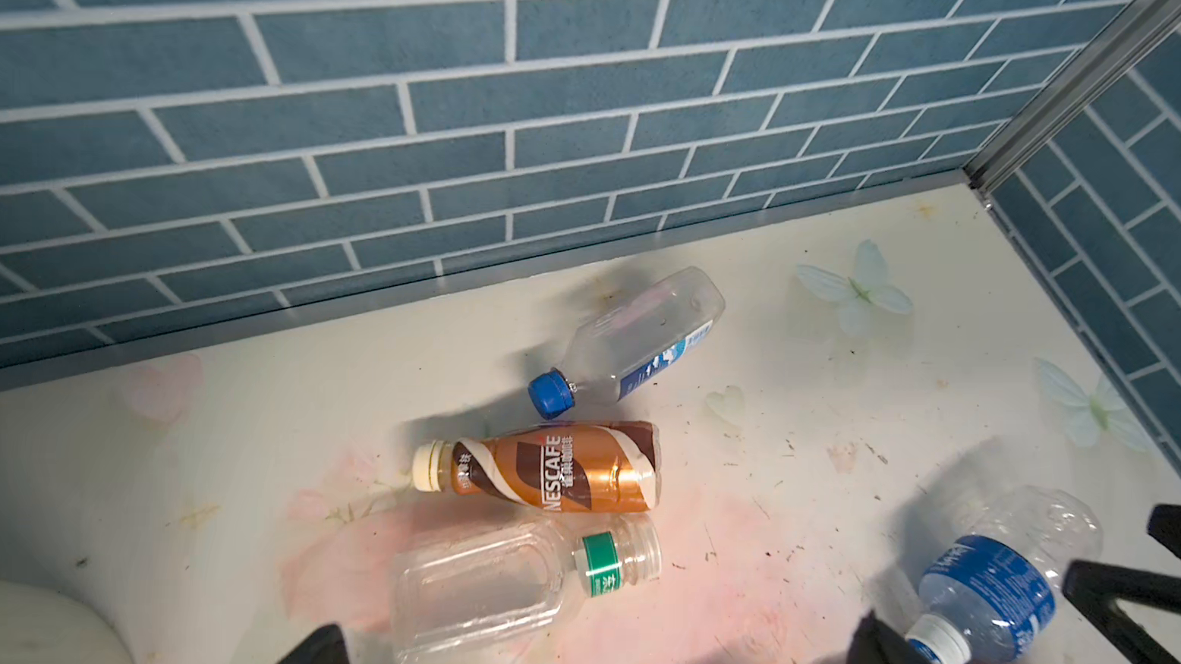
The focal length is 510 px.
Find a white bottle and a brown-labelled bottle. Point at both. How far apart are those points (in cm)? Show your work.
White bottle: pixel (991, 586), depth ~ 33.4 cm
Brown-labelled bottle: pixel (562, 466), depth ~ 32.8 cm
Offset across the image ~ 29.1 cm
Depth offset = 33.4 - 32.8 = 0.6 cm
Distance = sqrt(offset across the image**2 + depth offset**2) = sqrt(29.1**2 + 0.6**2) = 29.1 cm
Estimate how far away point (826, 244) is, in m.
0.516
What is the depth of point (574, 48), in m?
0.308
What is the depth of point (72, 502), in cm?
33.0
